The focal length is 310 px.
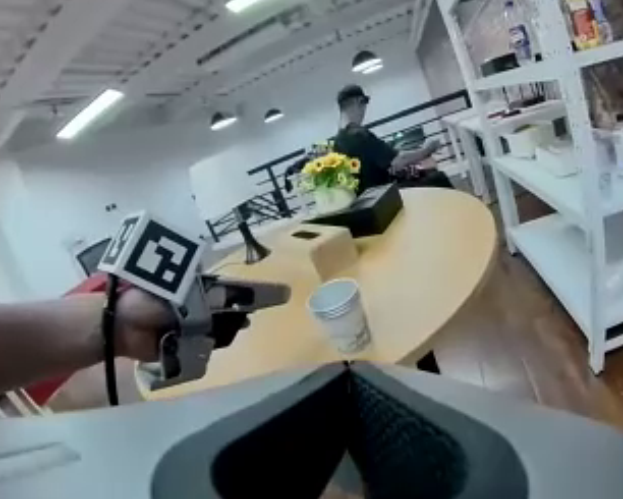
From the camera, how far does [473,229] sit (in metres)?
0.569

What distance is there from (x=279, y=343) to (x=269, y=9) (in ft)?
12.380

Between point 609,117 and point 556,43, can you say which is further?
point 609,117

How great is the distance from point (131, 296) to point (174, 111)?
202.79 inches

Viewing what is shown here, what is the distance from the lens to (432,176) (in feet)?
6.046

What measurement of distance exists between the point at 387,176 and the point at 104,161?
4.362 m

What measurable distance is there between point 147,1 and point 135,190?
286.7 cm

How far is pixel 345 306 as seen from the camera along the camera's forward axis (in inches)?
15.30

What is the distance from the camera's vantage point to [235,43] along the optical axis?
3.440 meters

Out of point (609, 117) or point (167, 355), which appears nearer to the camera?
point (167, 355)

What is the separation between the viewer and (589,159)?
0.508 meters

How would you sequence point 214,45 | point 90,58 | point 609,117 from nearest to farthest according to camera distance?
point 609,117, point 90,58, point 214,45

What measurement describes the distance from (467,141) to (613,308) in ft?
5.380

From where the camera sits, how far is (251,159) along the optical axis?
14.787ft

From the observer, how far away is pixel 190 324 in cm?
28.4

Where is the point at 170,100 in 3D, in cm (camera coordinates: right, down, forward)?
(-230.4, -228.7, 446.1)

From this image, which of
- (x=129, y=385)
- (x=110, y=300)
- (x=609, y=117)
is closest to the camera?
(x=110, y=300)

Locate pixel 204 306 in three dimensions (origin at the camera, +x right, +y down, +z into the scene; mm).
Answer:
(-102, 55, 294)

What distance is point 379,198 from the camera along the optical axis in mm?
767

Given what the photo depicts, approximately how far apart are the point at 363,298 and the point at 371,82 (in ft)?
14.335

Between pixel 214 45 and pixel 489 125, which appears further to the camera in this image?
pixel 214 45

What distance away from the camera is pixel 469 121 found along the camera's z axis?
5.976 feet

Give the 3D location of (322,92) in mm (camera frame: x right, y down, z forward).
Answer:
(115, -2248, 4116)
